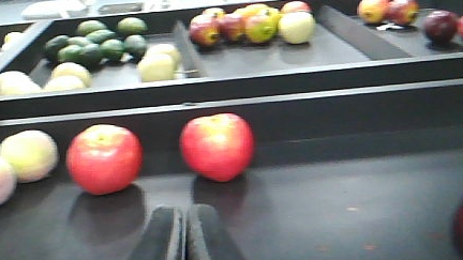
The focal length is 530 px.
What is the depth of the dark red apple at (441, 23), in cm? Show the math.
Real size ≈ 7.5 cm
Endpoints: (441, 10), (441, 43)
Size in pixels = 43 - 10 = 33 px
Distance = focal length * real size / size in pixels = 530 * 7.5 / 33 = 120.5 cm
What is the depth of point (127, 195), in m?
0.73
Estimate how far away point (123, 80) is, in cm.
119.5
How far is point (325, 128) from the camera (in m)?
0.83
